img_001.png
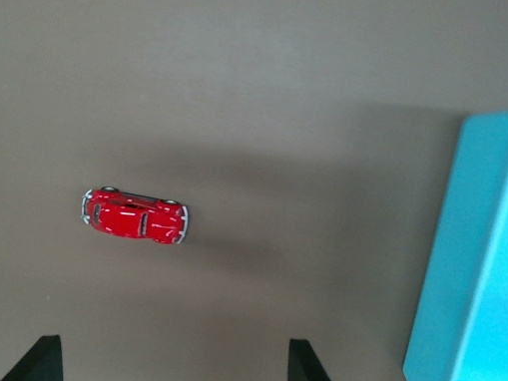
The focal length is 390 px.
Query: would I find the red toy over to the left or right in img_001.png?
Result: left
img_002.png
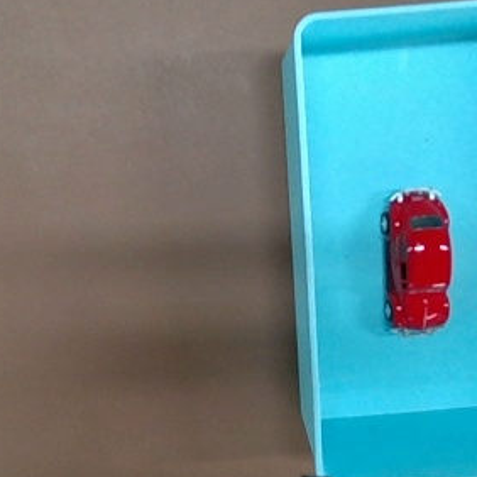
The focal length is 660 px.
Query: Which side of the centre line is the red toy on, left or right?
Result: right
